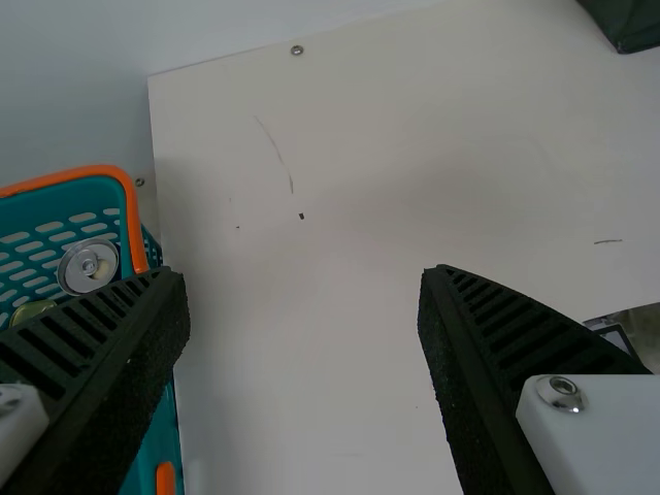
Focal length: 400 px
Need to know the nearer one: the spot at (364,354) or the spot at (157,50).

the spot at (364,354)

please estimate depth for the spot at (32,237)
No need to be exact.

about 15 inches

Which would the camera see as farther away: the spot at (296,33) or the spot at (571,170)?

the spot at (296,33)

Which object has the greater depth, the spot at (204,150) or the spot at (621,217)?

the spot at (204,150)

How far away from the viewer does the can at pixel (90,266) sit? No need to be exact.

about 14 inches

